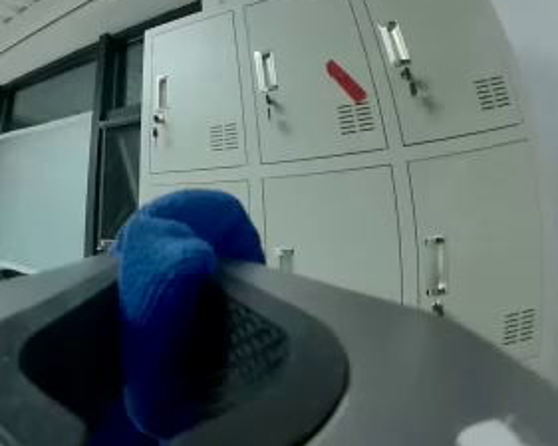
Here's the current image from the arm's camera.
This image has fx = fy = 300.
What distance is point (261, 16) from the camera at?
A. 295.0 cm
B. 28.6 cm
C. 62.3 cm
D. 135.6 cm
C. 62.3 cm
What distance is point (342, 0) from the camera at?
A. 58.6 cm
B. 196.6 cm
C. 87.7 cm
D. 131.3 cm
A. 58.6 cm
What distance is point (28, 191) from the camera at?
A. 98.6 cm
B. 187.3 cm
B. 187.3 cm
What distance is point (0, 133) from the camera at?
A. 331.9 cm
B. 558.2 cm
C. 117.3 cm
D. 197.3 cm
D. 197.3 cm
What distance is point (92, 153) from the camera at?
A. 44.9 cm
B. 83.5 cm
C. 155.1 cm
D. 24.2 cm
C. 155.1 cm
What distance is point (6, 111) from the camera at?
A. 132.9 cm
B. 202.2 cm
B. 202.2 cm
